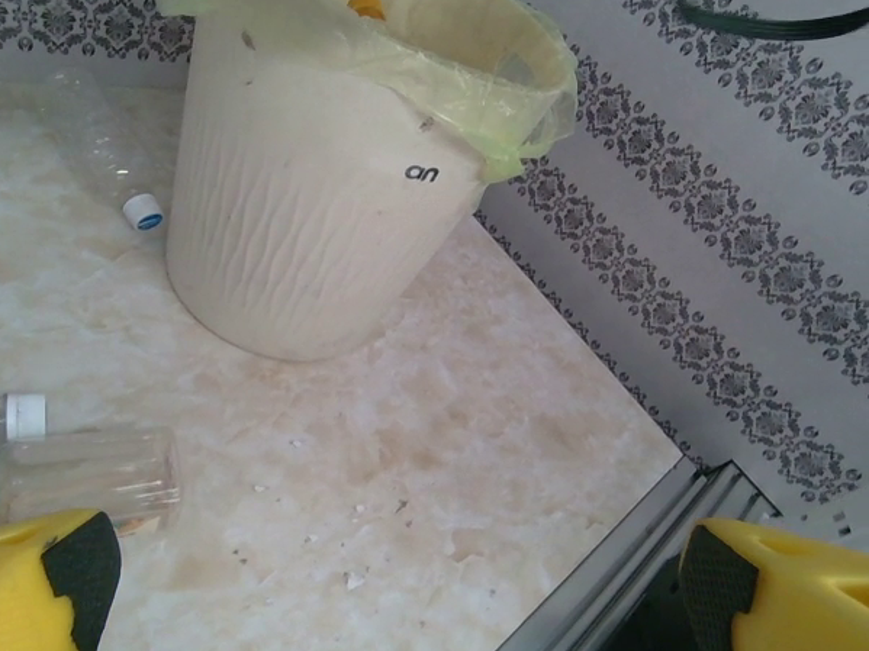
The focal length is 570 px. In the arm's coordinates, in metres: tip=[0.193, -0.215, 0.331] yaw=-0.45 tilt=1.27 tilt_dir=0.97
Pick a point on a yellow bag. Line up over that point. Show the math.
Yellow bag: pixel (441, 61)
Spot straight below the gripper: below the picture
Gap right in the picture ≈ 0.029 m
Gap up in the picture ≈ 0.272 m
Picture right, in the arm's axes = (cos(yaw), sin(yaw)) = (cos(-0.45), sin(-0.45)) = (0.900, -0.435)
Picture up, in the arm's axes = (-sin(yaw), cos(yaw)) = (0.435, 0.900)
Move = gap right × picture right + gap up × picture up = 0.029 × (0.900, -0.435) + 0.272 × (0.435, 0.900) = (0.144, 0.232) m
Target = tip + move = (0.193, -0.215) + (0.144, 0.232) = (0.337, 0.017) m
Length of the move = √(0.144² + 0.232²) = 0.273 m
Lined up before moving (within 0.02 m)? 0.273 ≥ 0.02, so no
